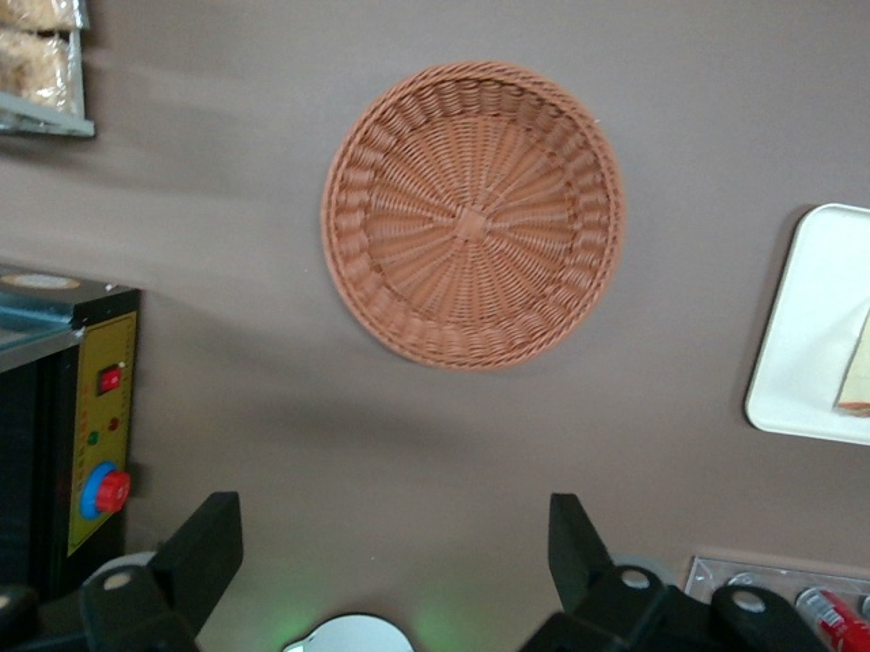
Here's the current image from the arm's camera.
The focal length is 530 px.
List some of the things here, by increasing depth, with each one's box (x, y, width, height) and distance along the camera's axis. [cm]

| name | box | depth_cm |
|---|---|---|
| black yellow electric machine | [0, 264, 140, 336] | 44.1 |
| gray metal rack | [0, 0, 95, 137] | 45.1 |
| plastic-wrapped bread | [0, 30, 72, 83] | 48.3 |
| round wicker basket | [322, 62, 303, 307] | 54.9 |
| white rectangular tray | [746, 204, 124, 242] | 59.7 |

